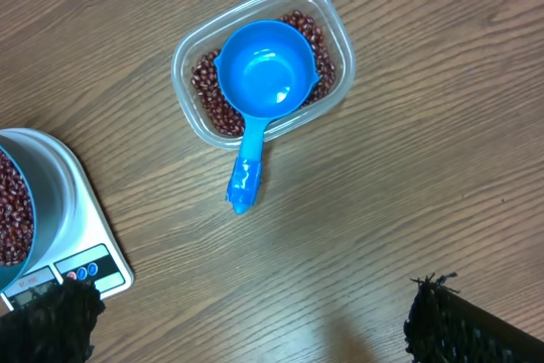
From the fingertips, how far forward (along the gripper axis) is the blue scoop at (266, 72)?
Around 268 mm.
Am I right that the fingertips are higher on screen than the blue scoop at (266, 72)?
No.
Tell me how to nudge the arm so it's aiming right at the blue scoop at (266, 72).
Right 8 mm; up 34 mm.
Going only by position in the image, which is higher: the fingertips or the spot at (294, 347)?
The fingertips.
